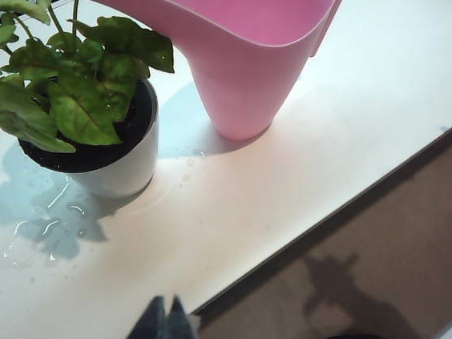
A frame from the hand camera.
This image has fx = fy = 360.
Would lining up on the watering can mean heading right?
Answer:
yes
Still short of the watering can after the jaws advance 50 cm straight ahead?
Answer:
no
